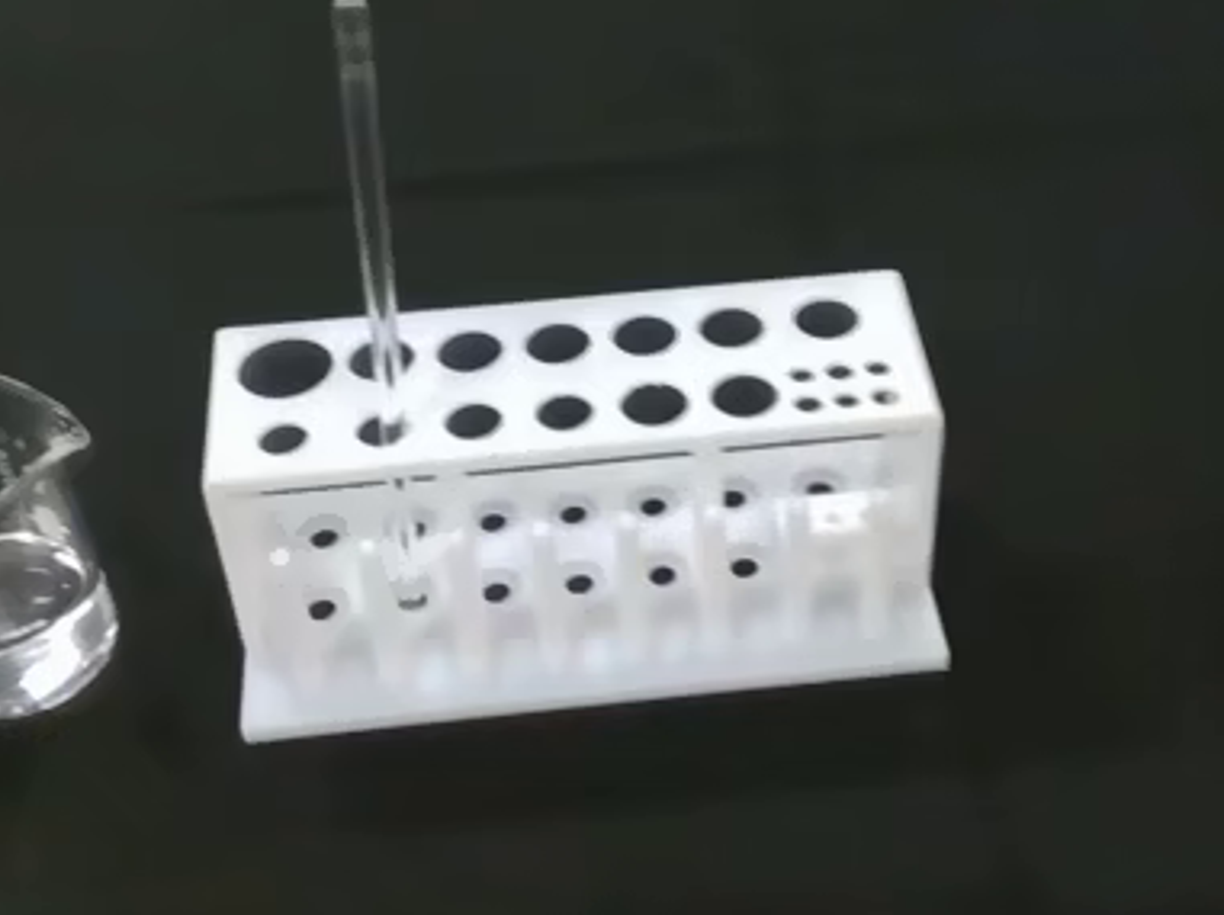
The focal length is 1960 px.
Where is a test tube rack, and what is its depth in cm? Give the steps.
Location: (576, 496)
Edge pixels: (217, 539), (939, 462)
Apparent span = √((939 − 217)² + (539 − 462)²) = 726 px
Physical span ≈ 22.7 cm
Distance from the camera = focal length × physical span ÷ apparent span = 1960 × 22.7 ÷ 726 = 61.3 cm
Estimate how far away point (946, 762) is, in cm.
62.3
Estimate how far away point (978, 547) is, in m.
0.688
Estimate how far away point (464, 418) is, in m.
0.618
